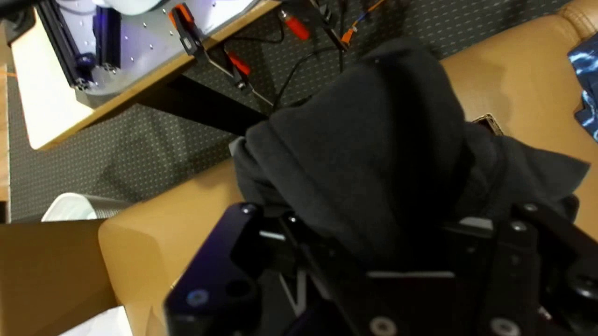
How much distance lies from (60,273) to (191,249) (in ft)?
1.099

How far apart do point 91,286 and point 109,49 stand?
0.642 metres

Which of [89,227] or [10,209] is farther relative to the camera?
[10,209]

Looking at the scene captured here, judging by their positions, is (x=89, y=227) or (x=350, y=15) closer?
(x=89, y=227)

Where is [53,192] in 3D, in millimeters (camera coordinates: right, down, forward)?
(-1225, 117, 1704)

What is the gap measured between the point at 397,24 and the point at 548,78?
658mm

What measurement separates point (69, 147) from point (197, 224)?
128.1 cm

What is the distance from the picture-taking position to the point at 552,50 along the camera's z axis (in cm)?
59.1

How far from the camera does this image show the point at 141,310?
847 mm

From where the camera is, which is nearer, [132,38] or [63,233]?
[132,38]

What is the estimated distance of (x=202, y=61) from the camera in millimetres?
474

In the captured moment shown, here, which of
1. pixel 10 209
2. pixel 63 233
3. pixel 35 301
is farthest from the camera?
pixel 10 209

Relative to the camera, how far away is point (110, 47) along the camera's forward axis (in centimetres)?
53.5

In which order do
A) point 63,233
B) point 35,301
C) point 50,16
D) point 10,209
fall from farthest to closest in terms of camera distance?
point 10,209, point 63,233, point 35,301, point 50,16

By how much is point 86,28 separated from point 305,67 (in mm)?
774

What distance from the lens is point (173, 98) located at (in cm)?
71.5

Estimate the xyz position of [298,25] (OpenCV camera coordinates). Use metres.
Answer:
(-0.004, -0.249, 0.597)

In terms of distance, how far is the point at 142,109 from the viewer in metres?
1.525

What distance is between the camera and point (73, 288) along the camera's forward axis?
2.748ft

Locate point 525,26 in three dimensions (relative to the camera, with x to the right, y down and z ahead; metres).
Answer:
(0.412, -0.262, 0.628)

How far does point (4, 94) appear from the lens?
6.091 feet

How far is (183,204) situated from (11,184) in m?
1.605

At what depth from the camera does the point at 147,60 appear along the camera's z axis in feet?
1.725
